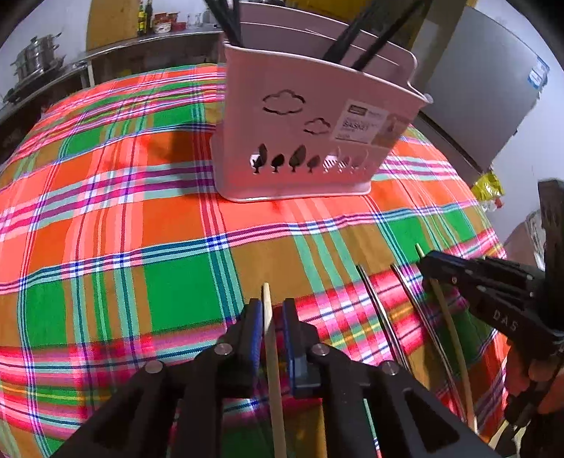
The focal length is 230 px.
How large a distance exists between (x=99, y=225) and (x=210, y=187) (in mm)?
91

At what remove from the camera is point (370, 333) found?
0.130 m

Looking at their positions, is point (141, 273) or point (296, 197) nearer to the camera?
point (141, 273)

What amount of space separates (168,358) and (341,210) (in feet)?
0.542

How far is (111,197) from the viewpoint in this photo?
0.452ft

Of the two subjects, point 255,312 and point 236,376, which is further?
point 255,312

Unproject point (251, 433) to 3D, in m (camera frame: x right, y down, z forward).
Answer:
(-0.015, 0.106, 0.082)

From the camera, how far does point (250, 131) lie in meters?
0.126

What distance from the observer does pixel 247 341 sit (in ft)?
0.267

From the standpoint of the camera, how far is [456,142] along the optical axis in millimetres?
805

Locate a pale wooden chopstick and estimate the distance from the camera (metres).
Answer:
(273, 357), 0.105 metres

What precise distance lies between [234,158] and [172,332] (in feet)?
0.371

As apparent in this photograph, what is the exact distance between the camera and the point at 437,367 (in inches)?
4.75

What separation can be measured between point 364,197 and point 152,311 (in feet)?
0.643

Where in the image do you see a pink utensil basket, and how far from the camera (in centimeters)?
(314, 135), 14.0 centimeters

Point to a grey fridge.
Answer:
[479,92]

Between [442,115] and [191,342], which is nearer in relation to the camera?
[191,342]

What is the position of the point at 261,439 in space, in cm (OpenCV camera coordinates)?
(-1.0, 11.1, 8.1)

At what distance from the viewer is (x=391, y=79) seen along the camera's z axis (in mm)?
148

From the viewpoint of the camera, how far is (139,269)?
118 mm
